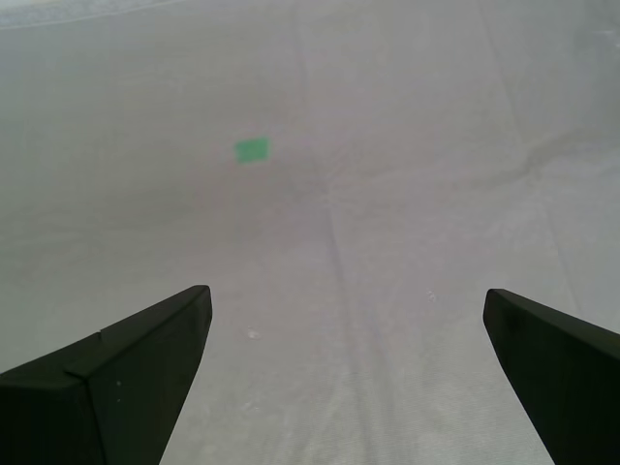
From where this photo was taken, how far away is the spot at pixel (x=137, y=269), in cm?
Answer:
Around 29.4 cm
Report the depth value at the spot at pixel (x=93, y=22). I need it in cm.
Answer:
Around 35.7 cm
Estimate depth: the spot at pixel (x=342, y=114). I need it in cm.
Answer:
Around 32.9 cm
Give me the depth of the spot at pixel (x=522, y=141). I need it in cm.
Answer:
Around 32.2 cm
